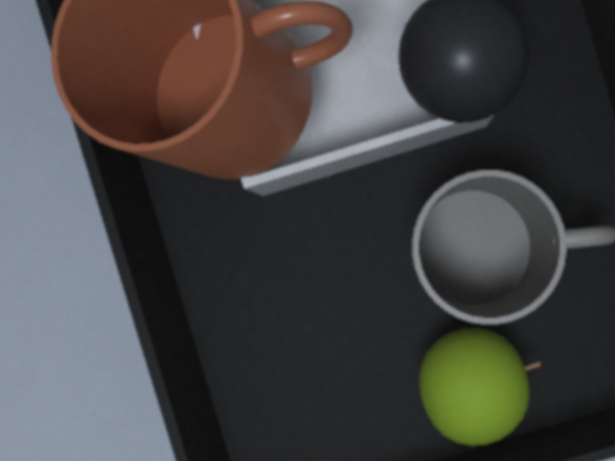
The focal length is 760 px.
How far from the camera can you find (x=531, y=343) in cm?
45.2

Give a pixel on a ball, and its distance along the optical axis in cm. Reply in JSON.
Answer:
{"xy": [463, 56], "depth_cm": 35.2}

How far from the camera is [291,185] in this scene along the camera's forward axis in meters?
0.467

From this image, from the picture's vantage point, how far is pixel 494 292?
1.483 feet

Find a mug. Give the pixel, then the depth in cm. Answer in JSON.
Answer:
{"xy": [176, 77], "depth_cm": 42.9}

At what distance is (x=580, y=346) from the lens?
0.448 m

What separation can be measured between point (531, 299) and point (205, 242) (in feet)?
0.677

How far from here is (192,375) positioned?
1.488 feet

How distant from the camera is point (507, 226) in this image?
0.452m

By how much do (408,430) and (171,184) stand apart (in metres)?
0.210

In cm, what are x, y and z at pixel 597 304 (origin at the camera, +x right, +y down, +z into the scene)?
(17.9, 4.6, 44.7)

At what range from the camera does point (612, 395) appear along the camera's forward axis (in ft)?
1.459

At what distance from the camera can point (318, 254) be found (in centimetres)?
47.0

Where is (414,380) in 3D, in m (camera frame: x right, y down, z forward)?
(0.066, 0.093, 0.460)
